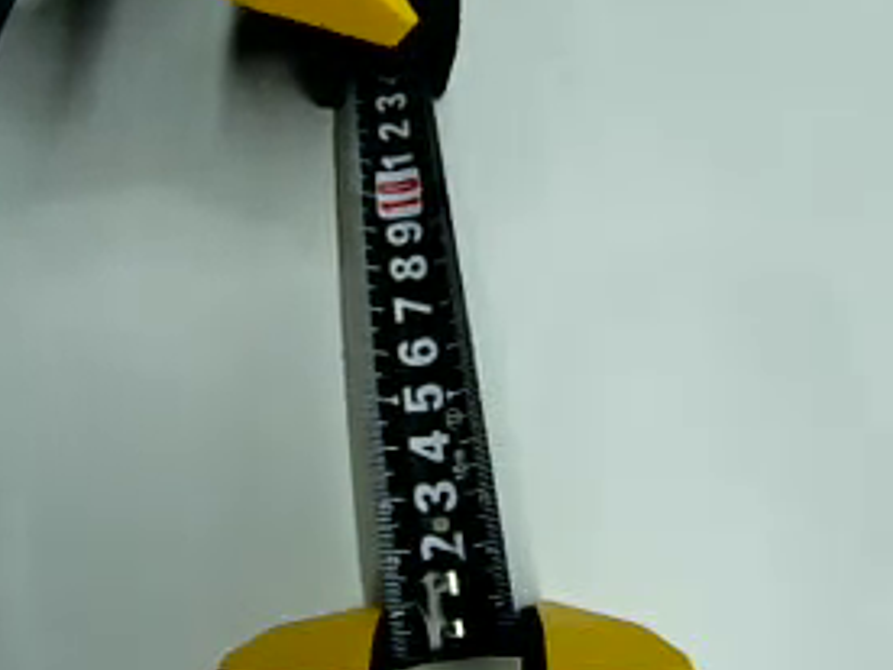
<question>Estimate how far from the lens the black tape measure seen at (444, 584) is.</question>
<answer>The camera is 109 millimeters from the black tape measure seen at (444, 584).</answer>
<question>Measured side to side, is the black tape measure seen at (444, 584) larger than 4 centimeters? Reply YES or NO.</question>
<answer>NO</answer>
